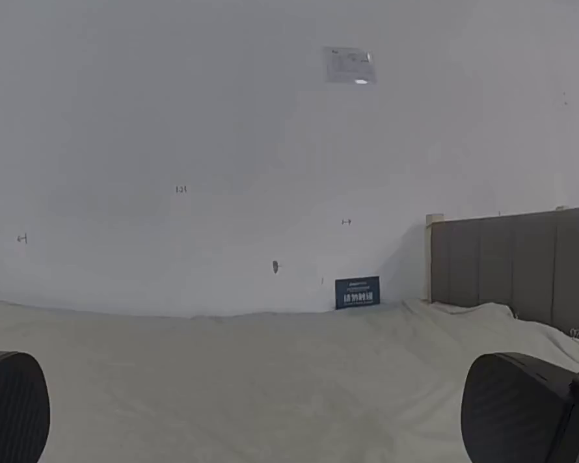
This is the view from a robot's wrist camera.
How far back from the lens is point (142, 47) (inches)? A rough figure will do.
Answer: 48 in
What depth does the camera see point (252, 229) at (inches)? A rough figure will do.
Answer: 52 in
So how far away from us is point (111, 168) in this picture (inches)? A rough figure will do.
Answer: 48 in
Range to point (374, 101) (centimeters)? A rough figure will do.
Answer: 140 cm
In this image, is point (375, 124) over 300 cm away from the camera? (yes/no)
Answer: no
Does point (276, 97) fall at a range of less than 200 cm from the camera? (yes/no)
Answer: yes
